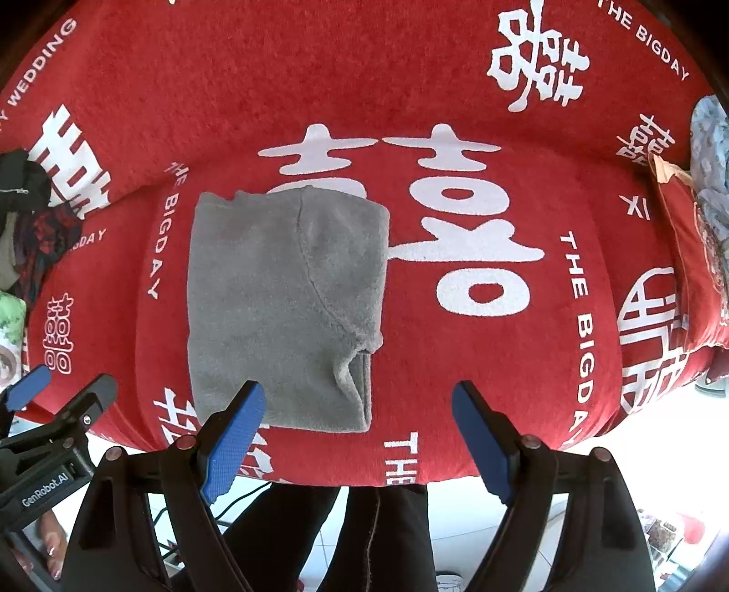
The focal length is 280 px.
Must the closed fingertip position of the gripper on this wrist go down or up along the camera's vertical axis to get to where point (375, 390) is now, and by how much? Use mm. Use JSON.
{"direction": "down", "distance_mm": 60}

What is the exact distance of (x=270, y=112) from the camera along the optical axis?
0.346 meters

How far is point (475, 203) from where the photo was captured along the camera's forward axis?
347 mm

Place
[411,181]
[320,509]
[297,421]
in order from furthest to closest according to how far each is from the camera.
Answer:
[320,509], [411,181], [297,421]

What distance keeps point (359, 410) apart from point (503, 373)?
18.1 cm

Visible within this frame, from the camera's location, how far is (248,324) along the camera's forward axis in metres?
0.309

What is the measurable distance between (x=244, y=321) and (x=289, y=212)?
151 mm

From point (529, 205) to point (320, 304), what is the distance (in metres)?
0.344

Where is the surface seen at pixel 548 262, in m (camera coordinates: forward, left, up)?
(0.324, -0.272, 0.062)

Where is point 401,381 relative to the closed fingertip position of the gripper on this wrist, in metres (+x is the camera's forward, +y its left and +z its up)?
(0.178, -0.049, -0.050)

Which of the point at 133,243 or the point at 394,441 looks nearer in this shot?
the point at 394,441

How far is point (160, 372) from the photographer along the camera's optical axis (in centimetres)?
33.7

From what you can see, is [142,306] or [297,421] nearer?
[297,421]

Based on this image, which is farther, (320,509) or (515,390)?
(320,509)

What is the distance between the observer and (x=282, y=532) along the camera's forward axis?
1.177ft

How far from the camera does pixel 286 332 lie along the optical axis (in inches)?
11.75

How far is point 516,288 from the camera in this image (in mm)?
317

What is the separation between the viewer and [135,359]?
34.9 centimetres

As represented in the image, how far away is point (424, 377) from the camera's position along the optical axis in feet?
1.002

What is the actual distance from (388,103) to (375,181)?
0.146 metres

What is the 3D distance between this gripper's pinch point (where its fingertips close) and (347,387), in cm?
15.2

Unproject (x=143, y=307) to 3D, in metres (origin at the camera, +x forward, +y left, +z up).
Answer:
(0.362, 0.354, -0.003)

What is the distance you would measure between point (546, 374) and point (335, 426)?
0.274 metres

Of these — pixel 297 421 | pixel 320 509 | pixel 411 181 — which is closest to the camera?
pixel 297 421

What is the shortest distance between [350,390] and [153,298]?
34.9 cm

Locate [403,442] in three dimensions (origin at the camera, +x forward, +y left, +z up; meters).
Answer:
(0.307, -0.057, -0.167)

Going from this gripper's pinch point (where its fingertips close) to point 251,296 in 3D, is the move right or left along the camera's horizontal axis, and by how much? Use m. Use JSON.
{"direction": "left", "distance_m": 0.129}
